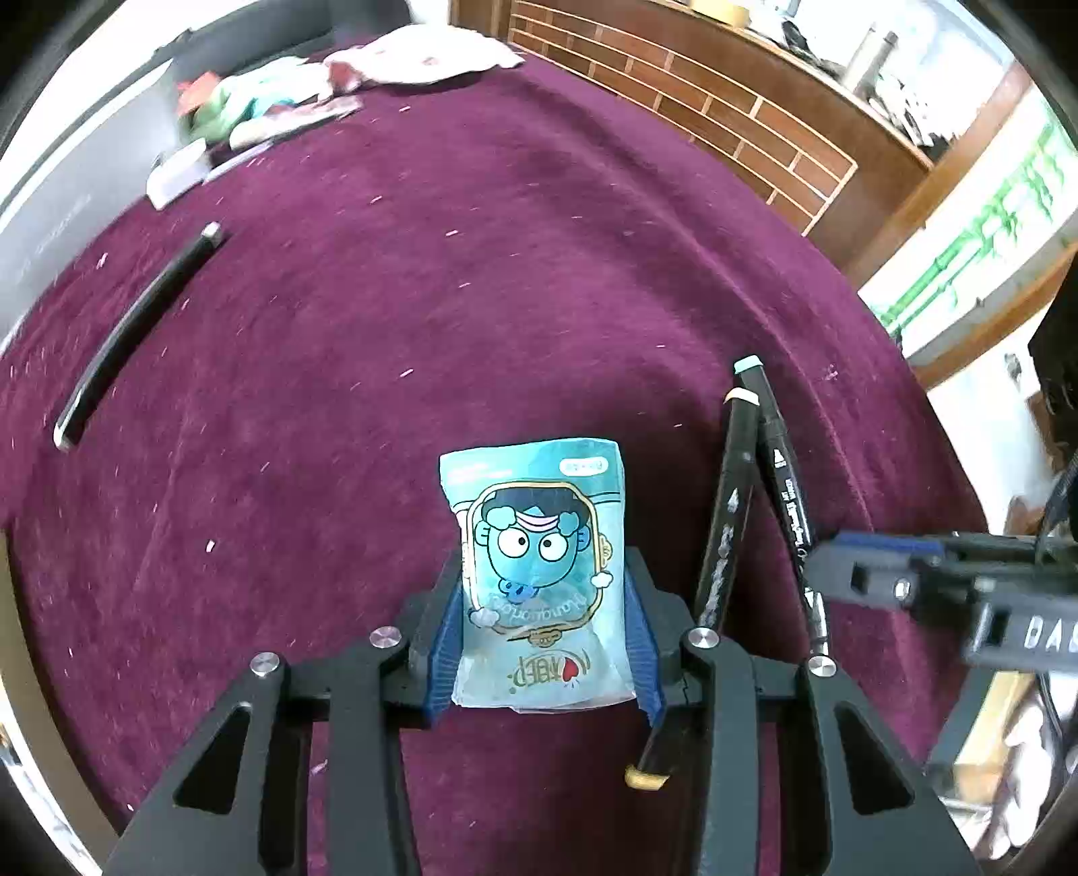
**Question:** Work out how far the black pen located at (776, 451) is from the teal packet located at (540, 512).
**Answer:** 9.3 cm.

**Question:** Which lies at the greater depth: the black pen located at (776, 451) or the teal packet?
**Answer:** The black pen.

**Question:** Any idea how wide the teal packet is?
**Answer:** 4.0 cm.

